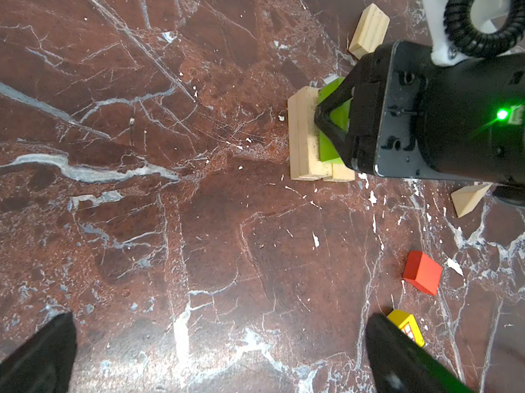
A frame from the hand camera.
In the camera image, the tan wedge is absent from which side of the loose tan bar: left or right?
Left

Which sideways nudge to the loose tan bar is the risky one with the tan wedge nearby, left or right from the camera's view?
Right

When a scanner sweeps this picture from top to bottom, does it reach the loose tan bar earlier than the red cube located at [422, 272]?
Yes

